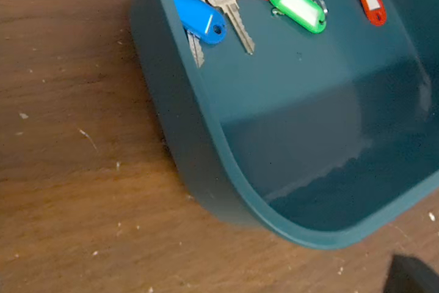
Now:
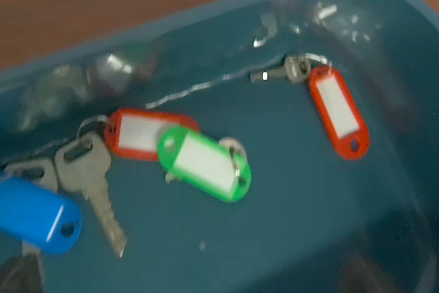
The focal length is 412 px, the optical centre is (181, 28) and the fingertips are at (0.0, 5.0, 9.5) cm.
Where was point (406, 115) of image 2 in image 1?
out of view
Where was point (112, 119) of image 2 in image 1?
out of view
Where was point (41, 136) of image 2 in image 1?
out of view
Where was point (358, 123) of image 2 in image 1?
[379, 4]
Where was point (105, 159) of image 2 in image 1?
out of view
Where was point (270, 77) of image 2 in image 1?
out of view
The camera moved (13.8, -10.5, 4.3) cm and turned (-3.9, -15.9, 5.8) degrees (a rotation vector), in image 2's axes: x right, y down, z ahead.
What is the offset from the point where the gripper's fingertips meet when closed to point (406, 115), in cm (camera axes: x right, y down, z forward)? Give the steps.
In image 1: out of view, so can't triangulate
Depth by eye ≈ 20.9 cm
Right of the camera ≈ 11.4 cm
Down from the camera ≈ 4.1 cm
Offset = (right, down, depth) - fingertips = (11.4, 4.1, 20.9) - (0.0, 5.0, 9.5) = (11.4, -0.9, 11.4) cm
Between the fingers? no
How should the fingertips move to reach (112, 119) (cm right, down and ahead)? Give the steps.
In image 1: out of view, so can't triangulate
Depth by eye ≈ 20.1 cm
Right of the camera ≈ -3.4 cm
Down from the camera ≈ 4.1 cm
Offset = (right, down, depth) - fingertips = (-3.4, 4.1, 20.1) - (0.0, 5.0, 9.5) = (-3.4, -0.9, 10.6) cm
Between the fingers? no
